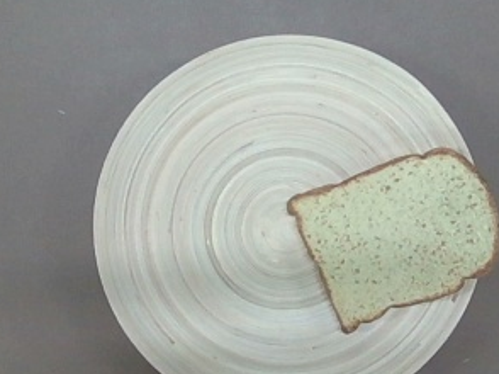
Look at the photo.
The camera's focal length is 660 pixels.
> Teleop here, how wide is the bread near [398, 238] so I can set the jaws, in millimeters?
About 141 millimeters across.
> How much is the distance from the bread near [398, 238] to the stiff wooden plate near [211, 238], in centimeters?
Looks like 14.8 centimeters.
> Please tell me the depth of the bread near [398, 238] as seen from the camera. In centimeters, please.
Approximately 49.8 centimeters.
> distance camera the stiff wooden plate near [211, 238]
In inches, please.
About 21.0 inches from the camera.
